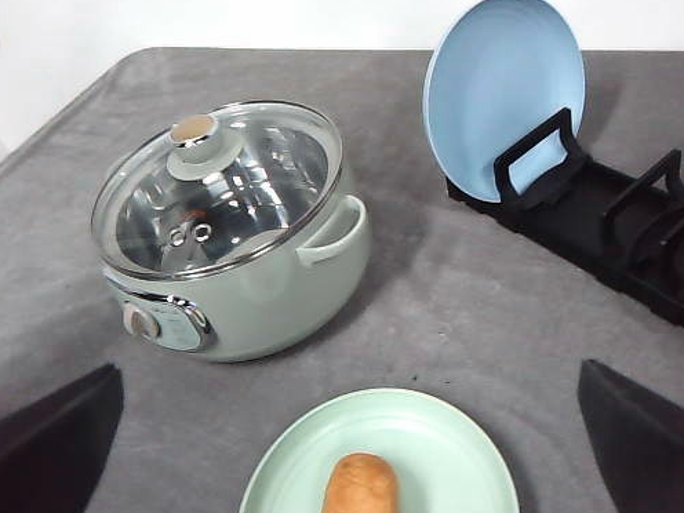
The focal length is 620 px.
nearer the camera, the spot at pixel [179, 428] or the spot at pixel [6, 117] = the spot at pixel [179, 428]
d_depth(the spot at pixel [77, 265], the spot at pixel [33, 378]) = 11.0 centimeters
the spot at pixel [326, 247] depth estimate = 50.3 centimeters
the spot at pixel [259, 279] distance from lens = 50.4 centimeters
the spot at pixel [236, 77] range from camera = 99.7 centimeters
